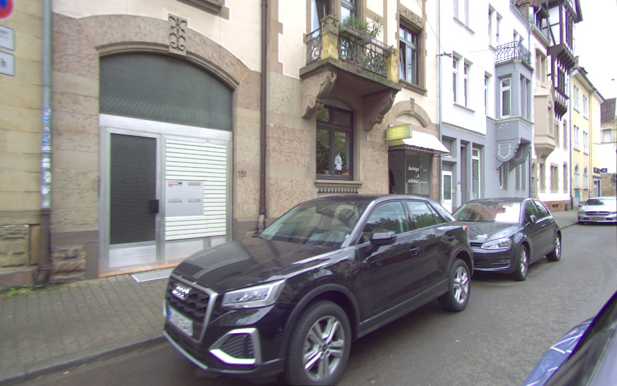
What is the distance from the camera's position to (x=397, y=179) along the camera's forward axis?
13747 mm

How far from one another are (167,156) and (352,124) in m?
5.25

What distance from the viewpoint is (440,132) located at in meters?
12.7

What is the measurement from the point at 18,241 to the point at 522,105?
66.6 ft

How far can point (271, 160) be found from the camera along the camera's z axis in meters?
7.15

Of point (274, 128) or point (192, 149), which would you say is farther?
point (274, 128)

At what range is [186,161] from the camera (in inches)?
249

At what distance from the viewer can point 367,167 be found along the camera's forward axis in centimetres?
932

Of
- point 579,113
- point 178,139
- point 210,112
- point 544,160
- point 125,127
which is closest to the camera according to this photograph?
point 125,127

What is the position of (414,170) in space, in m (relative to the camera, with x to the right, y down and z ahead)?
(4.52, -0.74, 13.13)

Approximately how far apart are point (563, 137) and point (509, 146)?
14.3m

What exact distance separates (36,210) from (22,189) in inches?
13.0

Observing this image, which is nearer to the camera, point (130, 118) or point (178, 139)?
point (130, 118)

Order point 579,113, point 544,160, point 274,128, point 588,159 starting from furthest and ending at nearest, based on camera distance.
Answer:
1. point 588,159
2. point 579,113
3. point 544,160
4. point 274,128

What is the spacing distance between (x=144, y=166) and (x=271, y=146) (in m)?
2.61

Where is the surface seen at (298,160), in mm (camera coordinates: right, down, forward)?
(-146, -652, 7641)

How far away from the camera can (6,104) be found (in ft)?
14.8

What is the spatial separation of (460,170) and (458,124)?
1913mm

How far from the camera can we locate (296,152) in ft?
25.0

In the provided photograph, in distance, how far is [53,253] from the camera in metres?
4.79

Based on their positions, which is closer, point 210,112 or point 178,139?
point 178,139

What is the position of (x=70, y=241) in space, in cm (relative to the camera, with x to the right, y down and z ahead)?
(-358, 76, 488)

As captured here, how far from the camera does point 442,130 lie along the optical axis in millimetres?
12675
